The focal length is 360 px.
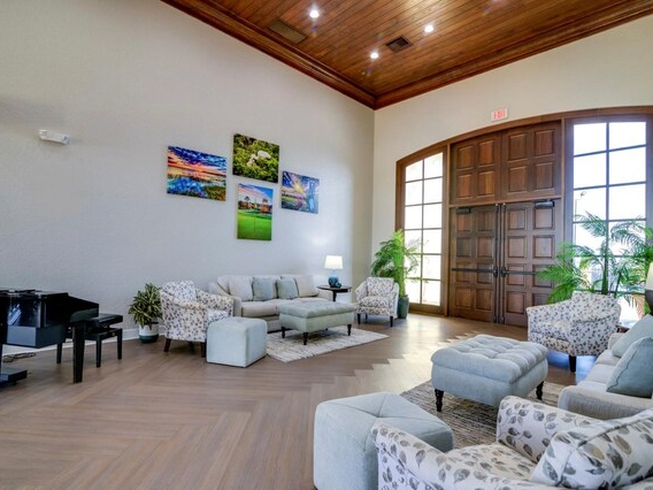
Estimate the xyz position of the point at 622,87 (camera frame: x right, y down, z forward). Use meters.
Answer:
(4.42, -2.35, 5.43)

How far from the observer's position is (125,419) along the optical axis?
247cm

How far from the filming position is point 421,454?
1.07 meters

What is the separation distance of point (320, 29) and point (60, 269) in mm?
5172

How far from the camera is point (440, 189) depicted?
7.54 m

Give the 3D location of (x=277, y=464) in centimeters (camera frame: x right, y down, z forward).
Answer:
(-28, 125, 202)

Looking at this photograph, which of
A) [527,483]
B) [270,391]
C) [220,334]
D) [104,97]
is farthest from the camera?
[104,97]

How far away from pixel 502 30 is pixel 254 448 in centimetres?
687

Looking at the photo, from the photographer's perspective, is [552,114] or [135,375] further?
[552,114]

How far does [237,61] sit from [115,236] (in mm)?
3468

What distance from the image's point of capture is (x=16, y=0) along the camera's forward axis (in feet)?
12.7

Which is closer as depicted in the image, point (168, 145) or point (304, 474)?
point (304, 474)

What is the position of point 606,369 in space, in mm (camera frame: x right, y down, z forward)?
(1977, 882, 2571)

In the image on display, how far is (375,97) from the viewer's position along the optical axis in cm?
841

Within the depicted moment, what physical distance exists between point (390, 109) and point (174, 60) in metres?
4.93

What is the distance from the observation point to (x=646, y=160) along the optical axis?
17.3ft

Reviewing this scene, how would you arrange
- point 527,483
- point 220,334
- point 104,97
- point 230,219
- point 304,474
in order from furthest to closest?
point 230,219, point 104,97, point 220,334, point 304,474, point 527,483

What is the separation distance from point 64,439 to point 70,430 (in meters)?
0.12

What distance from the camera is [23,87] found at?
3924 mm

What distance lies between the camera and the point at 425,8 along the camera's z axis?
529 cm

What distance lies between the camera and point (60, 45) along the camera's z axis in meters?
4.16

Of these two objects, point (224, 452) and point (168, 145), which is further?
point (168, 145)

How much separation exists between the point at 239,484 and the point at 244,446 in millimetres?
362
